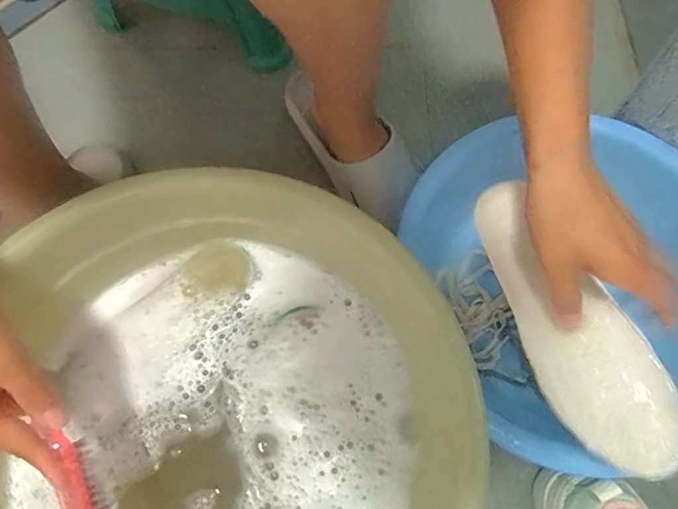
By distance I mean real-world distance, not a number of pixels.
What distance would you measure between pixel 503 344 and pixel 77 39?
66.6 cm

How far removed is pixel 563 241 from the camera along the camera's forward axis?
0.289 m

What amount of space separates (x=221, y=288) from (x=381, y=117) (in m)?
0.252

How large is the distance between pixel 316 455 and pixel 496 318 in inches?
9.23

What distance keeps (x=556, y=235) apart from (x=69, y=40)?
2.175ft

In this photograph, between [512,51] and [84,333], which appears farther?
[84,333]

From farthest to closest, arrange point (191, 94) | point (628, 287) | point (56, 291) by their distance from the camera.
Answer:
point (191, 94) → point (56, 291) → point (628, 287)

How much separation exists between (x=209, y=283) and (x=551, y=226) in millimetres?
301

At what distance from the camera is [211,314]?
1.400 feet

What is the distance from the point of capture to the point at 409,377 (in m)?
0.391

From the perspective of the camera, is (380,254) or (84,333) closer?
(380,254)

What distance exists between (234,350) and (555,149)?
1.003 ft

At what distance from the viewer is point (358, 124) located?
0.453 m

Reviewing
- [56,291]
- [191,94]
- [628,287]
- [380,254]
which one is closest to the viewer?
[628,287]

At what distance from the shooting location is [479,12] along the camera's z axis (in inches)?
23.54

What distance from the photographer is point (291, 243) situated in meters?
0.422

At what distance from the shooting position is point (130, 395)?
0.409 metres

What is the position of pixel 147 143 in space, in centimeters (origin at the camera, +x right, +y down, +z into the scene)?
(-27.4, -16.0, 68.2)

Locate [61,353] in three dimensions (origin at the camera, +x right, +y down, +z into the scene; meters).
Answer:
(-0.237, 0.085, 0.413)

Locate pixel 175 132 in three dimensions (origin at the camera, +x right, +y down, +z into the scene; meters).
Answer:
(-0.236, -0.178, 0.684)

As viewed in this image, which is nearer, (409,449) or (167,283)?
(409,449)

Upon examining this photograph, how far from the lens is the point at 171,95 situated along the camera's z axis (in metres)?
0.669

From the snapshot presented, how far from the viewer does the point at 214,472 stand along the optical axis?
386mm
